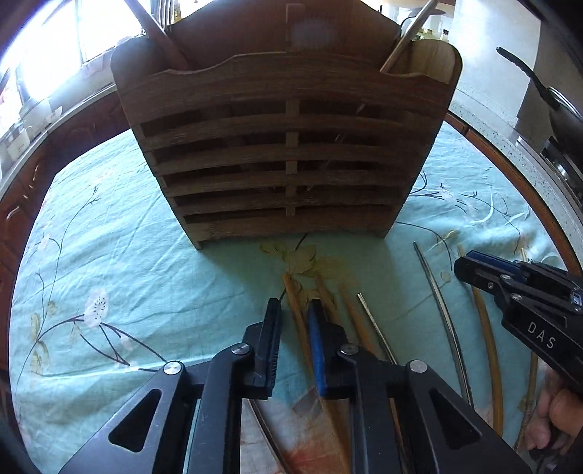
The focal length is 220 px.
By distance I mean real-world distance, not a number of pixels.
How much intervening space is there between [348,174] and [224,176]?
0.068 metres

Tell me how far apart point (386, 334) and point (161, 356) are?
14.1cm

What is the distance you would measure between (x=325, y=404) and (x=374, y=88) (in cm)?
15.5

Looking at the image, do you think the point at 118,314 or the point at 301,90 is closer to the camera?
the point at 301,90

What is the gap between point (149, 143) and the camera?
0.291ft

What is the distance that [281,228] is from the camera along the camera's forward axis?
156mm

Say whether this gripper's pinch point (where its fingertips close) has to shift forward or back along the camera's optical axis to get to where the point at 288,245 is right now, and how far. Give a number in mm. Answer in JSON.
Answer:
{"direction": "forward", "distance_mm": 36}

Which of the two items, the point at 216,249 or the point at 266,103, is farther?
the point at 216,249

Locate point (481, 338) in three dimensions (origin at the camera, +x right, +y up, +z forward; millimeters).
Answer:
(141, -66, 119)

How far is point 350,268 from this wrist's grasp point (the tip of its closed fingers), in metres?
0.053

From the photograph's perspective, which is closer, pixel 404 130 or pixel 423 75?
pixel 423 75

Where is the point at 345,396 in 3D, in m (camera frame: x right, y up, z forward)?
(0.019, -0.052, 0.069)

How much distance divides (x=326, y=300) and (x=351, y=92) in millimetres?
117

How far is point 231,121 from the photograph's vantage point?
8.8 centimetres

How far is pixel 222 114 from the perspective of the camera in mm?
84

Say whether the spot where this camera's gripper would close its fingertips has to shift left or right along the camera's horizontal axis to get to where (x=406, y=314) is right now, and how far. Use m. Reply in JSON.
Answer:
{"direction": "right", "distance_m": 0.076}

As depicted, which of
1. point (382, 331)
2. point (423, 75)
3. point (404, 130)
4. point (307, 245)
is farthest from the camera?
point (307, 245)

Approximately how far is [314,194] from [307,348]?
90mm

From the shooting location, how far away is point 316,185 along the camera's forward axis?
0.132 m

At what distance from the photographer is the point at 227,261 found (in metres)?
0.158

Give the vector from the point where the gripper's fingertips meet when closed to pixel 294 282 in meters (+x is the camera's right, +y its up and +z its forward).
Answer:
(0.002, 0.013, 0.018)

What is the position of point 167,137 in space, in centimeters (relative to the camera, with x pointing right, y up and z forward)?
(-5.8, 5.3, 8.8)

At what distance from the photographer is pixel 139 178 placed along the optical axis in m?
0.225

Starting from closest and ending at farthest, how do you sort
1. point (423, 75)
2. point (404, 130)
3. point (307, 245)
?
point (423, 75), point (404, 130), point (307, 245)

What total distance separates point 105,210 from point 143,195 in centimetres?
5.5

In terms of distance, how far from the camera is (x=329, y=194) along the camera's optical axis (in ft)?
0.446

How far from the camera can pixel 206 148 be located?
10.1 cm
